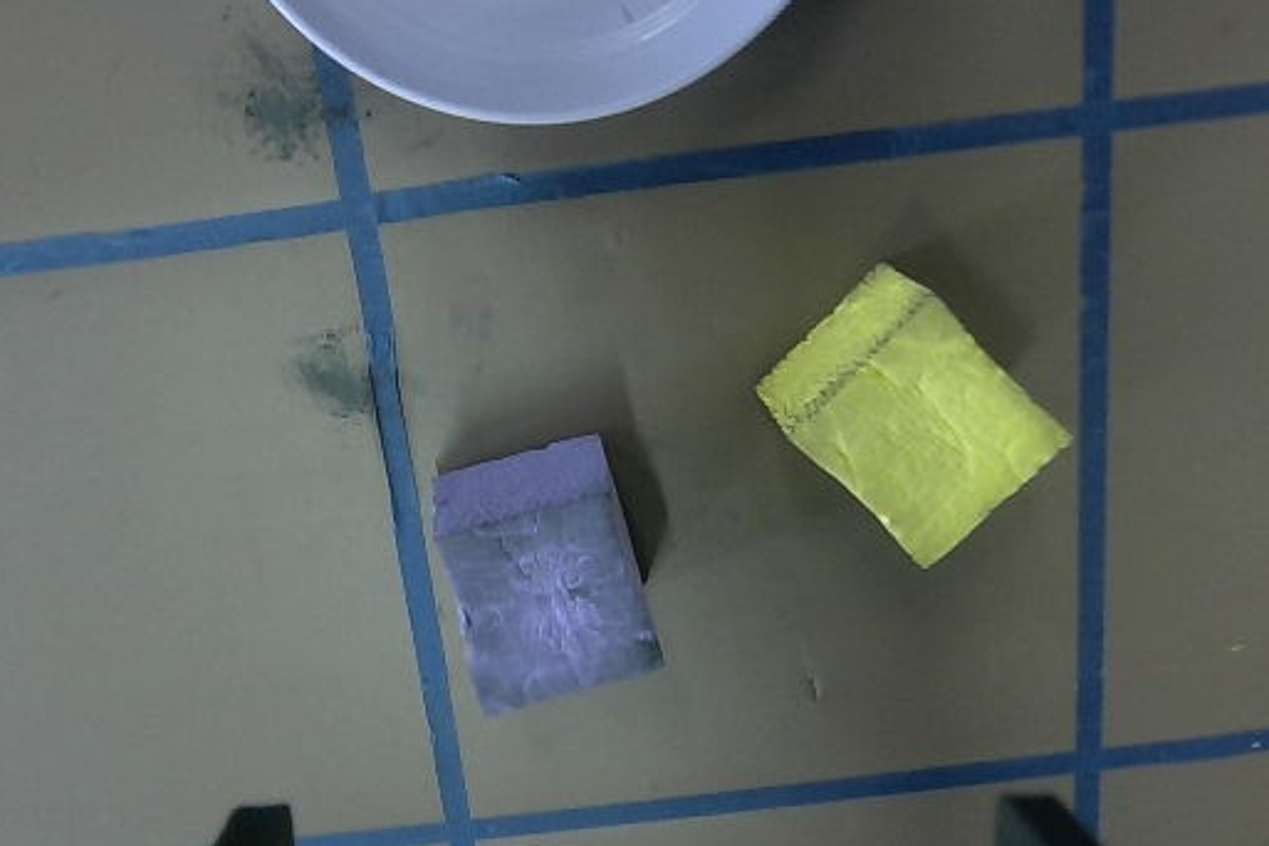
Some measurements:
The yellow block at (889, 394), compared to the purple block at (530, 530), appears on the right side in the image.
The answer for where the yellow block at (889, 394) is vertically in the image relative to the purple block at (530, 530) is up.
